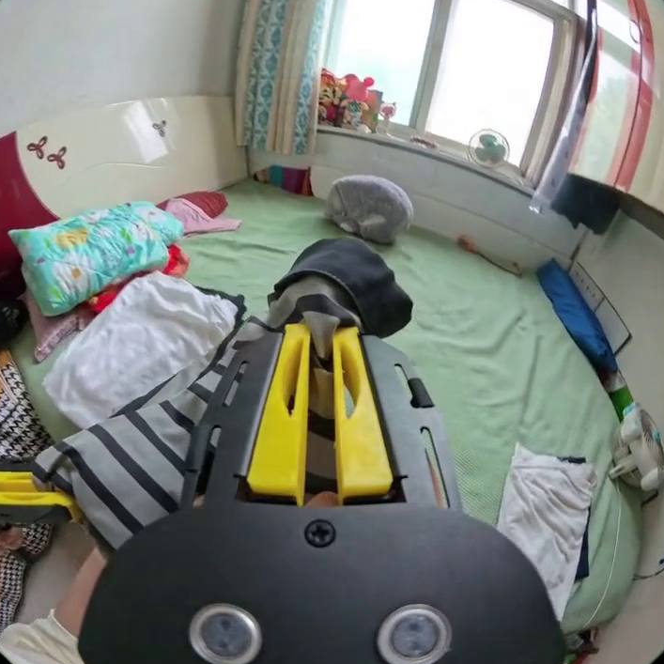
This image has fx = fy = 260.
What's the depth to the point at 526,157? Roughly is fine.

~42 inches.

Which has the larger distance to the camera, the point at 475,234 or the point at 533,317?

The point at 475,234.

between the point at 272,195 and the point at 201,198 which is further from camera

The point at 272,195.

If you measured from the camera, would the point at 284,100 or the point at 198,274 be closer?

The point at 198,274.

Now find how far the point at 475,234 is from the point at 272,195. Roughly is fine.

~45 inches.

